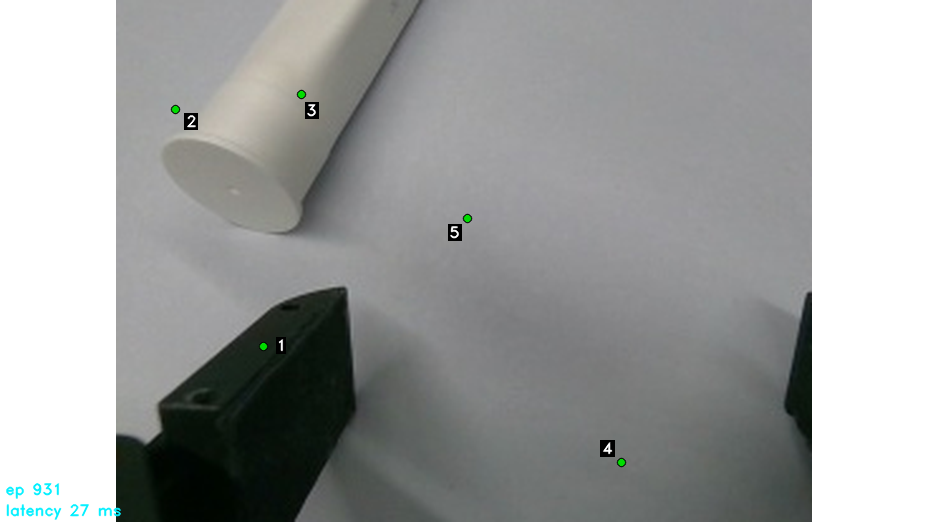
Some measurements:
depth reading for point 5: 122 millimeters
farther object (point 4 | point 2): point 2
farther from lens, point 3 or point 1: point 3
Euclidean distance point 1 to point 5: 60 millimeters
